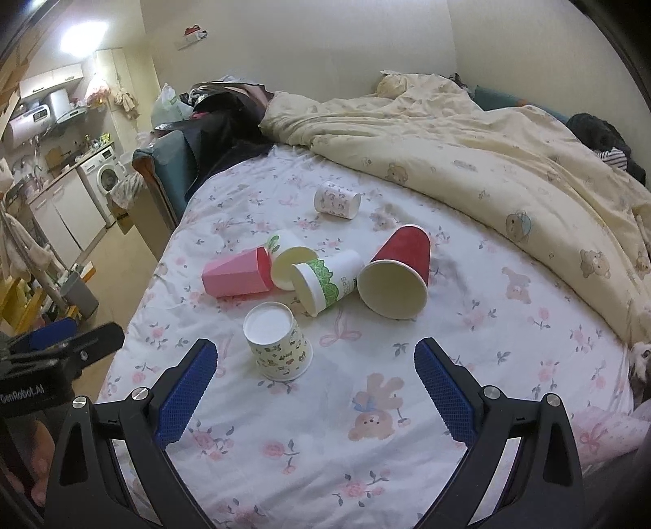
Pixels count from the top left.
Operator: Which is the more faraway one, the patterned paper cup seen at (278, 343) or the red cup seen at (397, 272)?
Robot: The red cup.
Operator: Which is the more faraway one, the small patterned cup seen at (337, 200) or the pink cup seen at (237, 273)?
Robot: The small patterned cup.
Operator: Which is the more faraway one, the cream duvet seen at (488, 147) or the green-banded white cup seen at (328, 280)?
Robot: The cream duvet.
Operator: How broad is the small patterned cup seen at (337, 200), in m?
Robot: 0.056 meters.
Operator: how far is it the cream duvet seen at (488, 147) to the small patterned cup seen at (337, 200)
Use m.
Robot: 0.475 meters.
